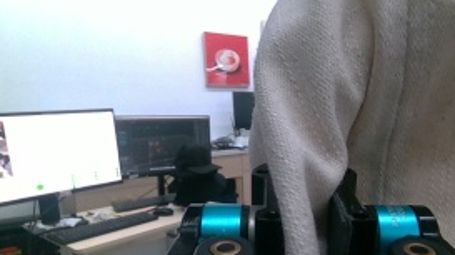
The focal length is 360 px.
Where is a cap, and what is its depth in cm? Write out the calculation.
Location: (192, 160)
Edges: (175, 159), (210, 159)
Size in pixels = 210 − 175 = 35 px
Actual size ≈ 17.2 cm
Distance = focal length × actual size / size in pixels = 360 × 17.2 / 35 = 176.9 cm
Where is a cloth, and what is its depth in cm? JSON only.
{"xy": [437, 80], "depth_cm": 13.1}
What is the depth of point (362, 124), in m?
0.135
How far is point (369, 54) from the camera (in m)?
0.123
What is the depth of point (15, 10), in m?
2.531
